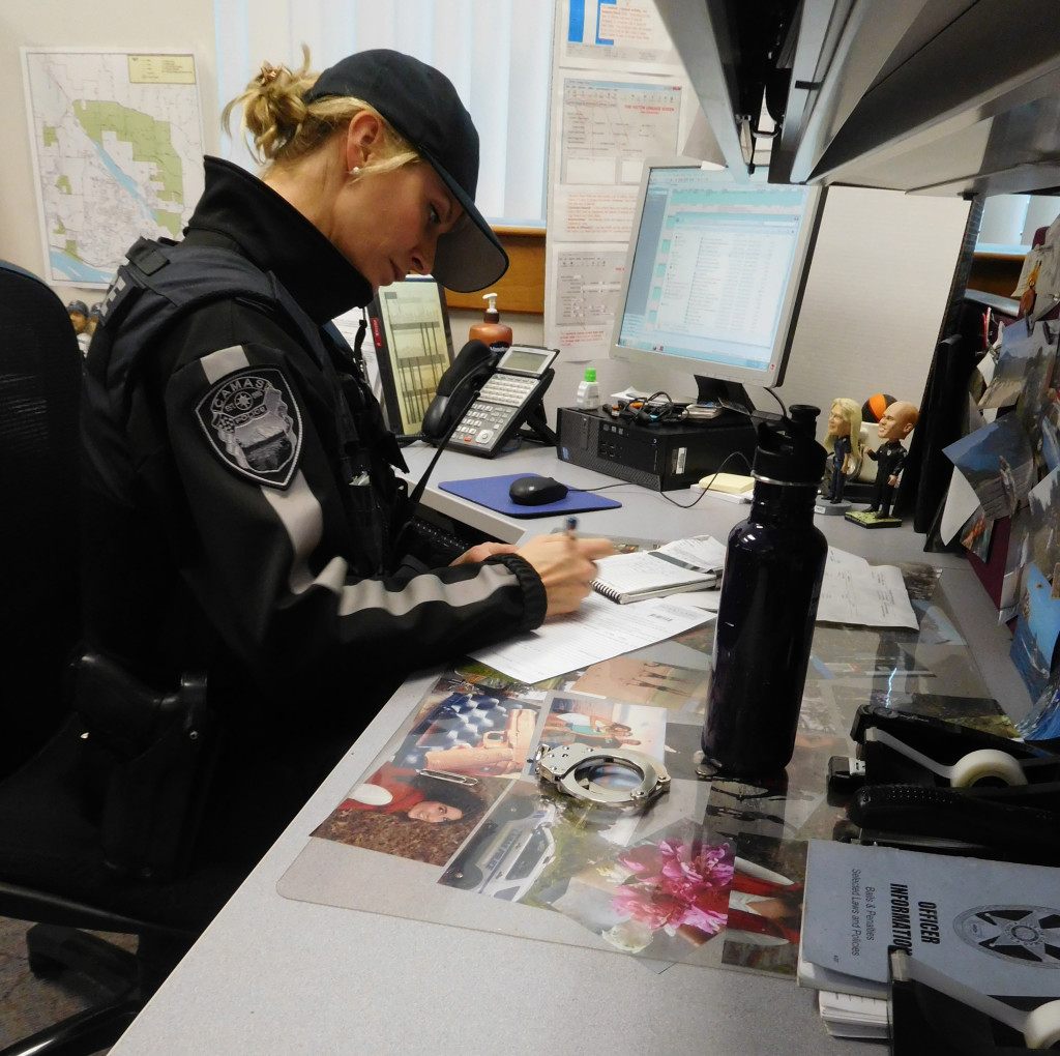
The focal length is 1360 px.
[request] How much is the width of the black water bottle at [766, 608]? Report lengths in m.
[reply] 0.07
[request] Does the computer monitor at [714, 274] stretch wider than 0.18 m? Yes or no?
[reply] Yes.
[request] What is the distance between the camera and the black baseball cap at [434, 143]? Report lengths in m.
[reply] 1.41
